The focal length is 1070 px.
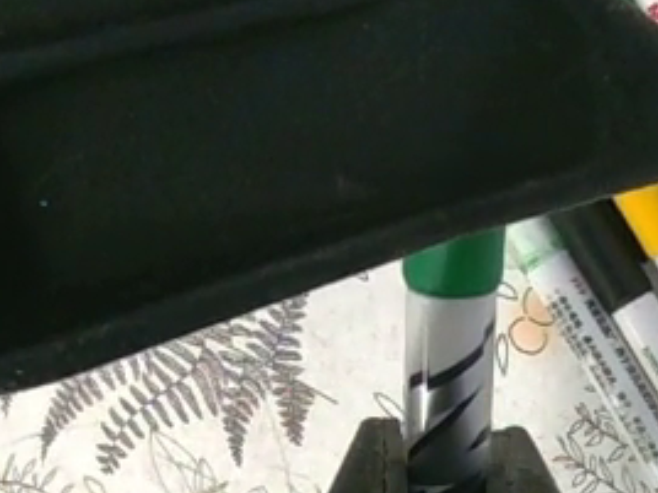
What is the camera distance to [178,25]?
0.091 meters

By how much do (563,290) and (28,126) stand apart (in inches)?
6.11

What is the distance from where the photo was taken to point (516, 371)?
0.237m

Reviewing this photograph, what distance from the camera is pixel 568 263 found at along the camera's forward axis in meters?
0.226

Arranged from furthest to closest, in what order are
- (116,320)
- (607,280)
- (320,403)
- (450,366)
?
1. (320,403)
2. (607,280)
3. (450,366)
4. (116,320)

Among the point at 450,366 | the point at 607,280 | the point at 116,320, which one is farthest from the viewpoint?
the point at 607,280

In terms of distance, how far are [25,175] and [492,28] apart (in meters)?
0.043

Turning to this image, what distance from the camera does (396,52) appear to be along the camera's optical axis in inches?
3.85

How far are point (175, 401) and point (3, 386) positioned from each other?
201mm

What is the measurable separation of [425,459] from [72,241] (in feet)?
0.188

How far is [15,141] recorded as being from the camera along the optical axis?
91mm

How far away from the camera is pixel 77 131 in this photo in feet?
0.303

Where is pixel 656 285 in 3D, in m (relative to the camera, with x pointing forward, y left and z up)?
(0.215, -0.068, -0.008)

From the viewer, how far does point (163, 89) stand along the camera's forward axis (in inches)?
3.70

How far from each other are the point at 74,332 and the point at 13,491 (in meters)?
0.249

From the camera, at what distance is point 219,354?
278 millimetres

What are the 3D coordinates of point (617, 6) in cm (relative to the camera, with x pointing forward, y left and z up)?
(10.1, -2.8, 2.3)

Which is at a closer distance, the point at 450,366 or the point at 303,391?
the point at 450,366

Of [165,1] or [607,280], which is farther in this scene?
[607,280]

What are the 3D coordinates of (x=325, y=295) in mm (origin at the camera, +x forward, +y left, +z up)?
(261, 0, -12)

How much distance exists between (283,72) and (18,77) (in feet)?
0.072

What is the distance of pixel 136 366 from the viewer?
0.959 feet

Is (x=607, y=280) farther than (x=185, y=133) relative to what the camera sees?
Yes
